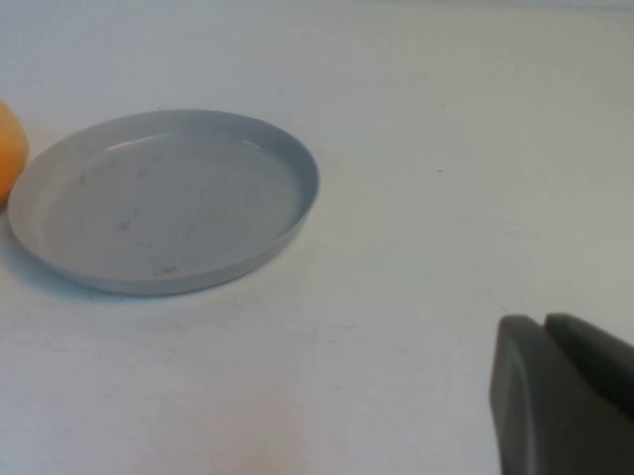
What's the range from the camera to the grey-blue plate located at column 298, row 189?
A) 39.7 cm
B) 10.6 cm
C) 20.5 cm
A)
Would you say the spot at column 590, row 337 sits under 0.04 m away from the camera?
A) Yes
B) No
B)
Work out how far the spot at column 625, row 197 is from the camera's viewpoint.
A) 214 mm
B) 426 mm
B)
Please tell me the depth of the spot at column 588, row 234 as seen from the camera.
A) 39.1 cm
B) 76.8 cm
A)
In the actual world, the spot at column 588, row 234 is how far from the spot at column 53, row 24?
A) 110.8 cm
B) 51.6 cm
B)
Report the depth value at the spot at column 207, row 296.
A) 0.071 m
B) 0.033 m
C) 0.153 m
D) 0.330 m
D)
